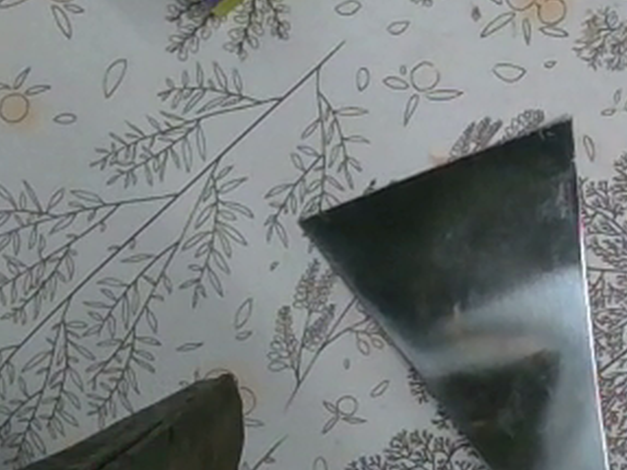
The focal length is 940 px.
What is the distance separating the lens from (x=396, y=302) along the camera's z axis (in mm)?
272

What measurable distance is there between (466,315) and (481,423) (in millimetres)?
31

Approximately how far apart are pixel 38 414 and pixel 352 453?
9.0 centimetres

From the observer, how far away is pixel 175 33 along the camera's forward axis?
28.5cm

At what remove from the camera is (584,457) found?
260 mm

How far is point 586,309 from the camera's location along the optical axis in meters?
0.263

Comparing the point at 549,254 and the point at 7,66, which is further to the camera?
the point at 7,66

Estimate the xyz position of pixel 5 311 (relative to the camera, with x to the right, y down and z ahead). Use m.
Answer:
(-0.085, 0.022, 0.291)

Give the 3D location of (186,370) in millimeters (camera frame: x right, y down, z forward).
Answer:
(-35, 39, 282)

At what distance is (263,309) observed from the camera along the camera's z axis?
0.279 metres

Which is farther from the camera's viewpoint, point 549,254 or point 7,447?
point 7,447

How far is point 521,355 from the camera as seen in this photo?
26.5 centimetres

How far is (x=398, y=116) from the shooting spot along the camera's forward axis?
0.274 m

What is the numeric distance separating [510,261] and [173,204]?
3.84 inches

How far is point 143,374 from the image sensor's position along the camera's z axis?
28.4 cm

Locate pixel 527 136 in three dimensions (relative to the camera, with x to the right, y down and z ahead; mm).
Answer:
(62, -29, 268)

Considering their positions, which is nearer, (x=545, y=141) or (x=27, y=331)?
(x=545, y=141)

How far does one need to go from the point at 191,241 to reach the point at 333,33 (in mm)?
72

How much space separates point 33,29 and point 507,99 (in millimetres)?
136

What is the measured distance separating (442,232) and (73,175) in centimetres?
10.6

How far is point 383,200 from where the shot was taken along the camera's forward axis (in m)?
0.273
